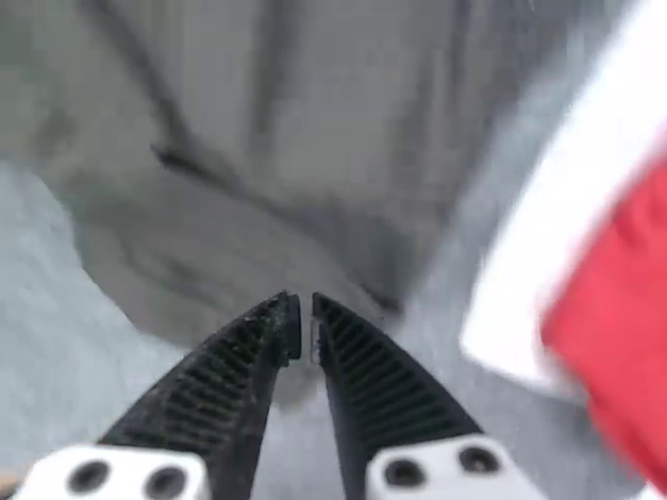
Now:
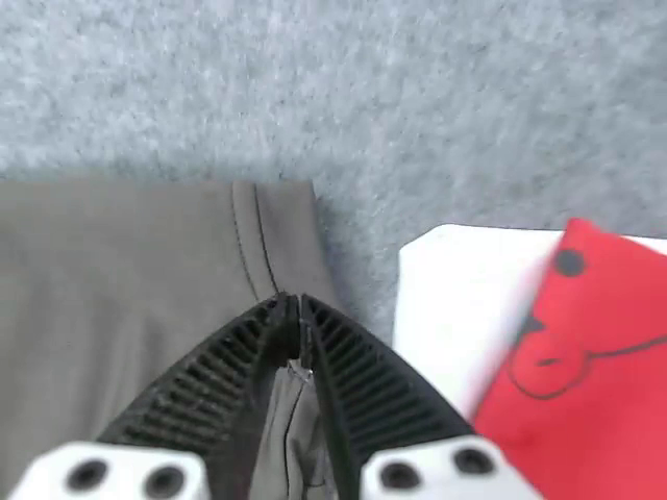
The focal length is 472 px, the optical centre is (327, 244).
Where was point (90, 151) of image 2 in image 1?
out of view
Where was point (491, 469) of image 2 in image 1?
on the gripper
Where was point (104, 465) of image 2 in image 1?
on the gripper
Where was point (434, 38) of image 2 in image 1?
out of view
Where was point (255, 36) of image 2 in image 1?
out of view
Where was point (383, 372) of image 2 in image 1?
on the gripper
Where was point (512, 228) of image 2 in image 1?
out of view
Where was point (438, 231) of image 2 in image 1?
out of view
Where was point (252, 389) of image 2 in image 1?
on the gripper
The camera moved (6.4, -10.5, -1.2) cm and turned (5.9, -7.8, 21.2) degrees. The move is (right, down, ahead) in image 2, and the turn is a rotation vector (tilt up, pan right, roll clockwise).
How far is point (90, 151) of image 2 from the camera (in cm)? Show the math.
Match in image 1: out of view, so can't triangulate
Estimated depth ≈ 16.2 cm
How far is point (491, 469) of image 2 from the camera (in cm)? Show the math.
Match in image 1: it moves with the camera, so can't triangulate
Estimated depth ≈ 7.6 cm
